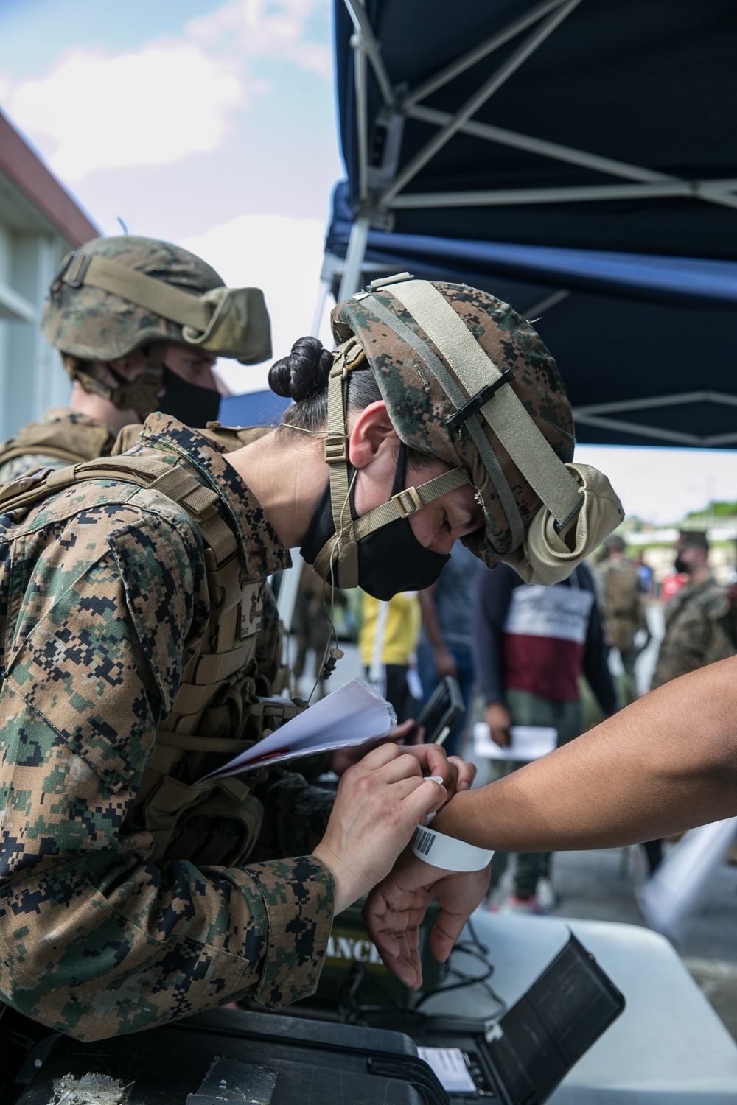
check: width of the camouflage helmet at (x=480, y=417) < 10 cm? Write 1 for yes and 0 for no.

0

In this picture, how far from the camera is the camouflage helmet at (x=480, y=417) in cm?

94.2 cm

